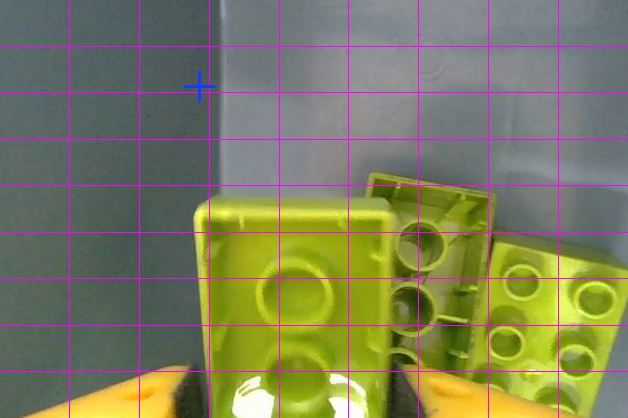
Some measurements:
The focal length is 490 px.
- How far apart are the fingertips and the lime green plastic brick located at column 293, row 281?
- 2.4cm
